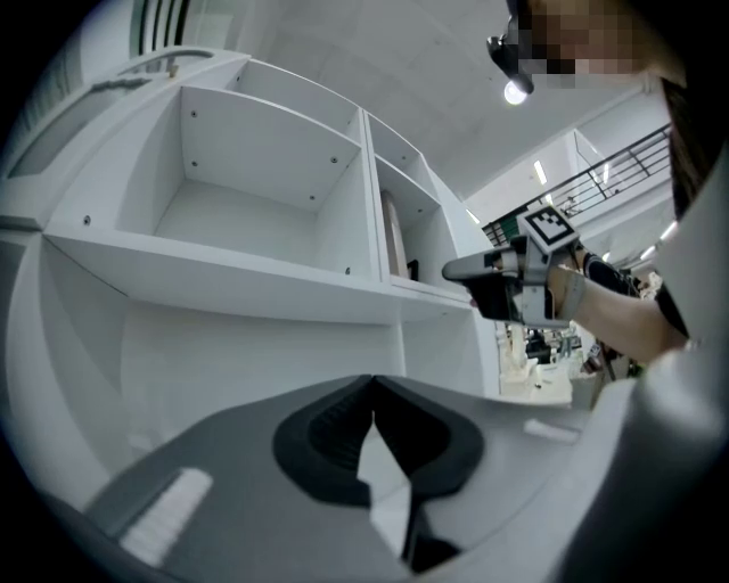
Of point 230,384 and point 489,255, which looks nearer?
point 489,255

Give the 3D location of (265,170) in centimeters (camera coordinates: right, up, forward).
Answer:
(-24.7, 29.0, 32.9)

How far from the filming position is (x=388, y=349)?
523 millimetres

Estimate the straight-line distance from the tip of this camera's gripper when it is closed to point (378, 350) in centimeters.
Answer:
40.9

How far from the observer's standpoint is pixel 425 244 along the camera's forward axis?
516mm

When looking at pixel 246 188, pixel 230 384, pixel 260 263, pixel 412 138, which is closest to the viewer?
pixel 260 263

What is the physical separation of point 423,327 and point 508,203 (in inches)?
201.87

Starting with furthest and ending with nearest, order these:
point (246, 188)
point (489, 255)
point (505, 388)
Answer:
point (505, 388)
point (246, 188)
point (489, 255)

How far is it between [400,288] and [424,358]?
33.1cm

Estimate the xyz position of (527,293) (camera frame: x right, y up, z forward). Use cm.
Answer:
(19.5, -0.4, 16.6)

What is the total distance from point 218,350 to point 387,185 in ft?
1.786

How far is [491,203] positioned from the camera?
377.7 cm

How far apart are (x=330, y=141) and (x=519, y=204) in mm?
5233

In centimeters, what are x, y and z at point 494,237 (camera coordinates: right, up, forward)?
(313.2, 131.1, 361.1)

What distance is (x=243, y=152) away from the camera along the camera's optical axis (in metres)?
0.268

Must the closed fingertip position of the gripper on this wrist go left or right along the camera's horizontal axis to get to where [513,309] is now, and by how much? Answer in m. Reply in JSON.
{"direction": "right", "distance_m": 0.186}

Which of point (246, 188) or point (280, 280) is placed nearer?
point (280, 280)

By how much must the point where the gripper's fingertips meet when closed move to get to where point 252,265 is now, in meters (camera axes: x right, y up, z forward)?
(-0.111, 0.075, 0.026)

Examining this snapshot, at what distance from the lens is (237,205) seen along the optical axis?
35.6 centimetres

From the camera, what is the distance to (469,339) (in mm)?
379

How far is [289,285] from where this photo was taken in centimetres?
17.4

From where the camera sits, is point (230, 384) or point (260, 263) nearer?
point (260, 263)

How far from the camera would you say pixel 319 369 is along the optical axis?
1.238 feet

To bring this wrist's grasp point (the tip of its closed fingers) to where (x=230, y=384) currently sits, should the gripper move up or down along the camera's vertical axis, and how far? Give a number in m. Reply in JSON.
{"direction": "down", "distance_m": 0.131}

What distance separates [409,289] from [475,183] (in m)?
5.357

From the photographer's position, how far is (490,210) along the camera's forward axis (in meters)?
3.843

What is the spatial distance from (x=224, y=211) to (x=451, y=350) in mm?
681
